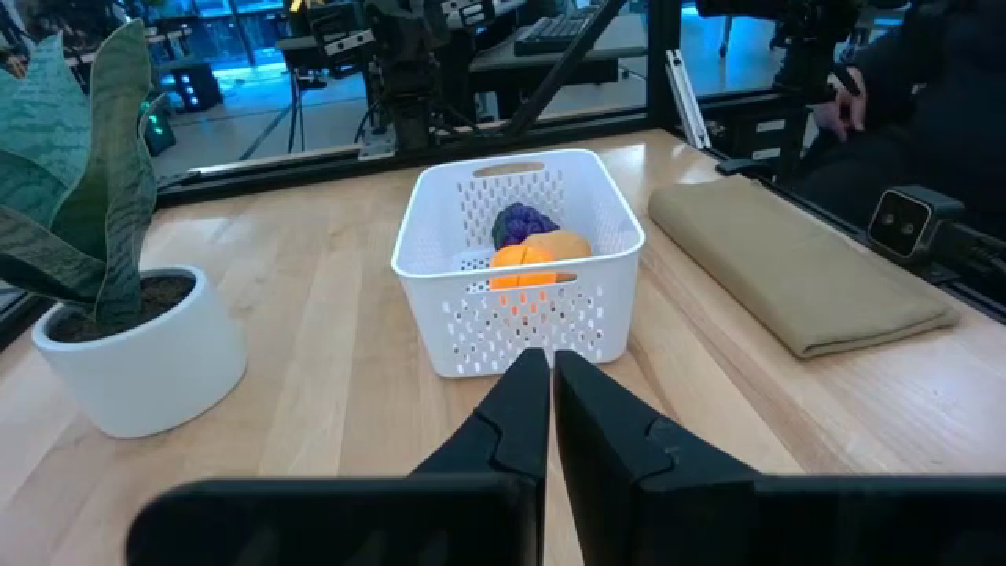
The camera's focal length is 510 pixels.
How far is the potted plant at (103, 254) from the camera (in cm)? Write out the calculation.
Actual span ≈ 24.6 cm
Opposite edges: (37, 45), (160, 430)
Apparent span = √((160 − 37)² + (430 − 45)²) = 404 px
Depth = focal length × actual span / apparent span = 510 × 24.6 / 404 = 31.1 cm
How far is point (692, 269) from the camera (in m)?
0.42
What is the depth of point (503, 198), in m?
0.45
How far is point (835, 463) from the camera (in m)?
0.25
